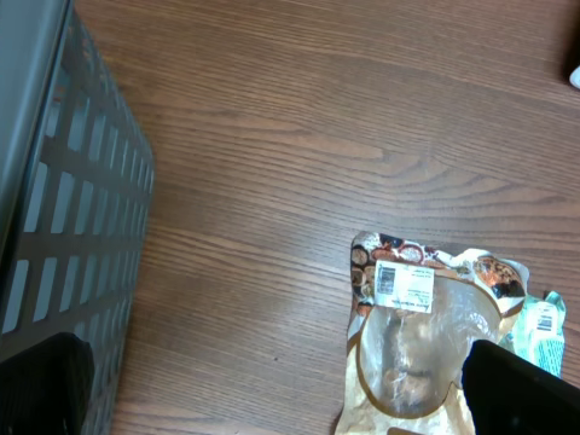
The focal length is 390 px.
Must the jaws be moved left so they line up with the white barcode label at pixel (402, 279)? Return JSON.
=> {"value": false}
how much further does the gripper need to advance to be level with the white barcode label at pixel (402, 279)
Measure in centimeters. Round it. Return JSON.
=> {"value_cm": 21}
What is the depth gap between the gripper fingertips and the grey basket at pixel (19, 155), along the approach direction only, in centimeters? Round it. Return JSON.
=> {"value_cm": 3}
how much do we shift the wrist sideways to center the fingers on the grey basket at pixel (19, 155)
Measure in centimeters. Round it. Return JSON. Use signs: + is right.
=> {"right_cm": -7}
